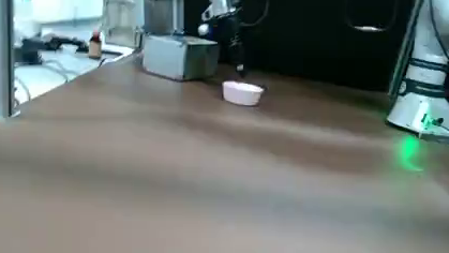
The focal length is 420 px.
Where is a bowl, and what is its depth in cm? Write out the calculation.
Location: (240, 93)
Edges: (223, 90), (261, 97)
Size in the image = √((261 - 223)² + (97 - 90)²) = 39 px
Physical size ≈ 11.0 cm
Distance from the camera = focal length × physical size / size in the image = 420 × 11.0 / 39 = 118.5 cm
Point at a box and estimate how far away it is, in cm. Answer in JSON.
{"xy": [178, 58], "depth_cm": 132.3}
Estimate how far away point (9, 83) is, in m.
0.715
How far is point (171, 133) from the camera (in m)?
0.840
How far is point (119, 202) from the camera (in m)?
0.544
